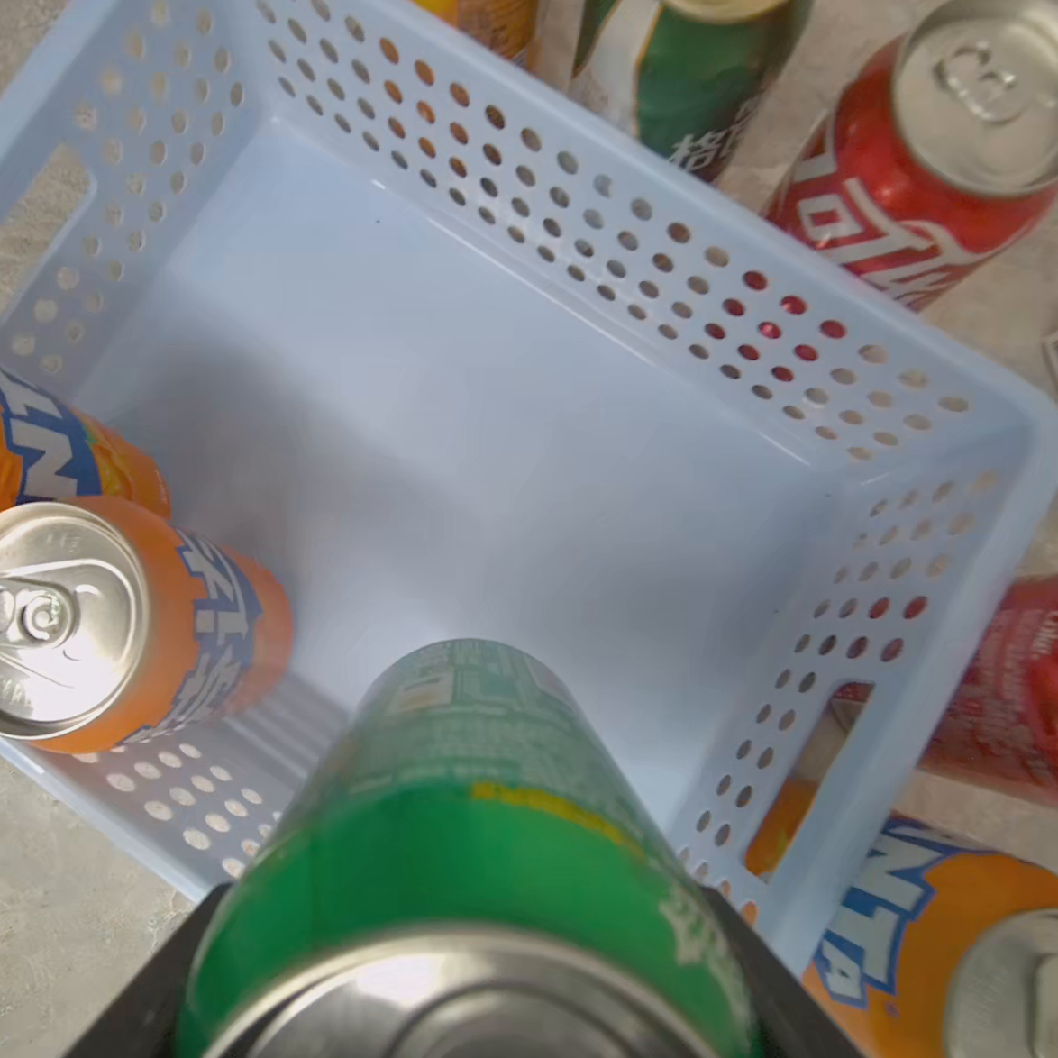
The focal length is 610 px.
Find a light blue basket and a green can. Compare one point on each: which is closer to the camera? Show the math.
Light blue basket: at (476, 373), depth ≈ 27.2 cm
Green can: at (679, 58), depth ≈ 17.1 cm
Compare the depths: 17.1 < 27.2
Closer to the camera: green can
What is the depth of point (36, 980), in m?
0.25
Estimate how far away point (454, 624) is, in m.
0.26
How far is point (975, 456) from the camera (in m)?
0.20
